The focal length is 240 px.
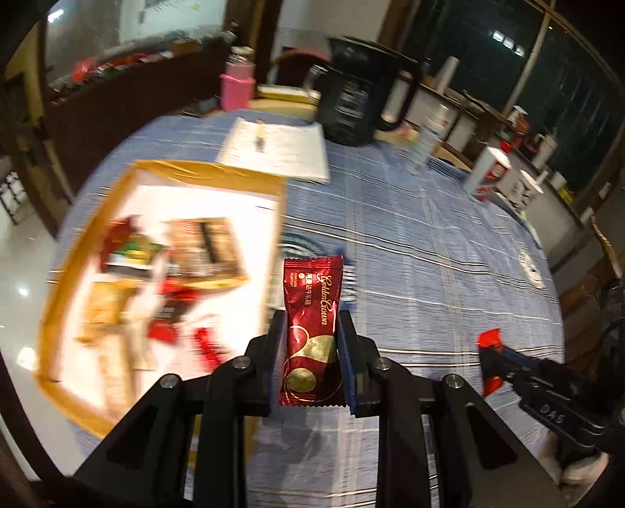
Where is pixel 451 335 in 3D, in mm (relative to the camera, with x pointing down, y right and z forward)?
(103, 185, 264)

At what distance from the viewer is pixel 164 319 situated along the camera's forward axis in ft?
0.596

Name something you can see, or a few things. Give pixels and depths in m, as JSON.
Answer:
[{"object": "pen", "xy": [260, 137], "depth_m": 0.412}, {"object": "black jug", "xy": [359, 102], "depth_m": 0.397}, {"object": "gold-rimmed box", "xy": [164, 172], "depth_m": 0.279}, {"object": "pink bottle", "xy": [236, 84], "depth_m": 0.479}]

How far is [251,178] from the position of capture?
0.973ft

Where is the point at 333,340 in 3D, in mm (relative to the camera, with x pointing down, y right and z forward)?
(42, 12, 116)

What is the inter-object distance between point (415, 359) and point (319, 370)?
0.181 meters

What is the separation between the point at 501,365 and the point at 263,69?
2.027 meters

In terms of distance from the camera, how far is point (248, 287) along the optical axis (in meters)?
0.242

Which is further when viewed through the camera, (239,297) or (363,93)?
(363,93)

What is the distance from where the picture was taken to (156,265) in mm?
227

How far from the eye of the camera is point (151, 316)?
0.185m

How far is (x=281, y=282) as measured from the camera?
255 mm

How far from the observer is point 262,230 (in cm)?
28.8

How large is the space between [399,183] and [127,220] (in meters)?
0.458

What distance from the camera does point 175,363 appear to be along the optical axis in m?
0.179

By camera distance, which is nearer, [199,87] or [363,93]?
[363,93]

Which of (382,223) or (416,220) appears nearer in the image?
(382,223)

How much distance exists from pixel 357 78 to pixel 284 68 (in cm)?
150.2
